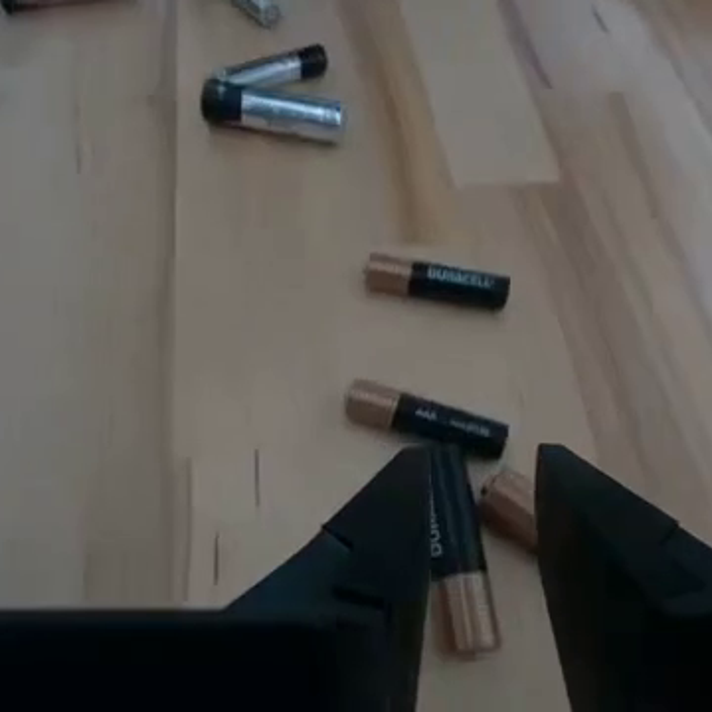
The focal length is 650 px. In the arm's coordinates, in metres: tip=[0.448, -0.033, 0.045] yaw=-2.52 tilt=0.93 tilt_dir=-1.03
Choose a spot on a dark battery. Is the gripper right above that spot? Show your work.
Dark battery: pixel (459, 562)
Going straight down, the gripper lands at: (423, 555)
Gap right in the image ≈ 0.007 m
Gap up in the image ≈ -0.005 m
Image right, in the arm's axes = (cos(yaw), sin(yaw)) = (cos(-2.52), sin(-2.52)) = (-0.813, -0.582)
Image up, in the arm's axes = (-sin(yaw), cos(yaw)) = (0.582, -0.813)
Move = gap right · image right + gap up · image up = 0.007 · (-0.813, -0.582) + (-0.005) · (0.582, -0.813) = (-0.009, 0.000) m
Target = tip + move = (0.448, -0.033) + (-0.009, 0.000) = (0.439, -0.033) m
Distance to move = √((-0.009)² + 0.000²) = 0.009 m
Lined up (within 0.02 m)? 0.009 < 0.02, so yes
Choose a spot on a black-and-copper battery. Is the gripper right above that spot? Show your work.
Black-and-copper battery: pixel (384, 408)
Going straight down, the gripper lands at: (423, 555)
Gap right in the image ≈ -0.011 m
Gap up in the image ≈ 0.035 m
Image right, in the arm's axes = (cos(yaw), sin(yaw)) = (cos(-2.52), sin(-2.52)) = (-0.813, -0.582)
Image up, in the arm's axes = (-sin(yaw), cos(yaw)) = (0.582, -0.813)
Move = gap right · image right + gap up · image up = -0.011 · (-0.813, -0.582) + 0.035 · (0.582, -0.813) = (0.029, -0.022) m
Target = tip + move = (0.448, -0.033) + (0.029, -0.022) = (0.477, -0.055) m
Distance to move = √(0.029² + (-0.022)²) = 0.036 m
Lined up (within 0.02 m)? 0.036 ≥ 0.02, so no
